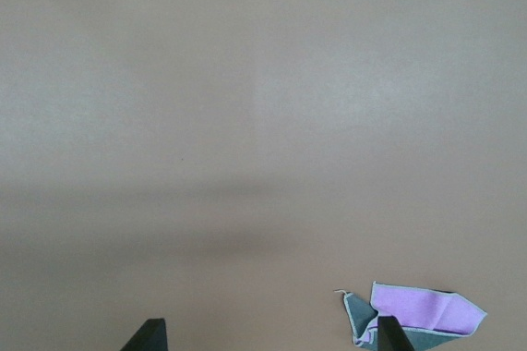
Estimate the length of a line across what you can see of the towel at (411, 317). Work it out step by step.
True size ≈ 25.5 cm
Edges: (348, 316), (484, 319)
Size in pixels = √((484 − 348)² + (319 − 316)²) = 136 px
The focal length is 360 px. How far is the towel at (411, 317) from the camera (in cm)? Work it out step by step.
Depth = focal length × true size / size in pixels = 360 × 25.5 / 136 = 67.5 cm
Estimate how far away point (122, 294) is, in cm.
67.1
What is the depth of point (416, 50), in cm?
59.1
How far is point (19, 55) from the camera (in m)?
0.603
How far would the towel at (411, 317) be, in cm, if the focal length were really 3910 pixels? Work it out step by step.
Depth = focal length × true size / size in pixels = 3910 × 25.5 / 136 = 733.1 cm
